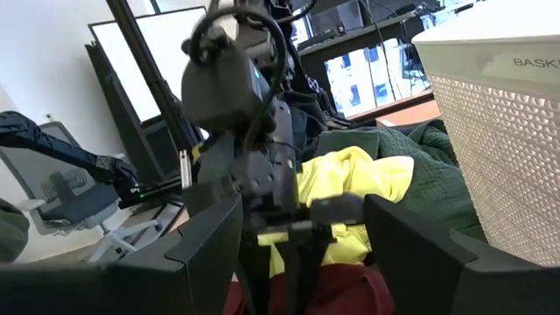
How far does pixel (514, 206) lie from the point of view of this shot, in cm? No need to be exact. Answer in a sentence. From the lens, pixel (514, 206) is about 16 cm away.
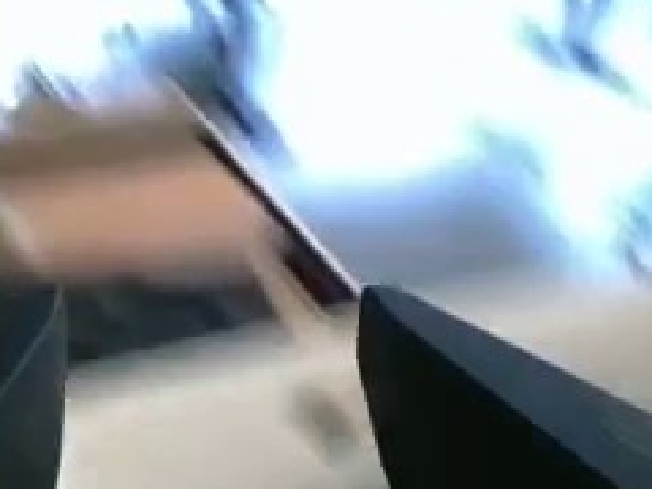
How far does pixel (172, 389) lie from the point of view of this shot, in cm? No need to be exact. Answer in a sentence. From the lens, pixel (172, 389) is about 29 cm away.
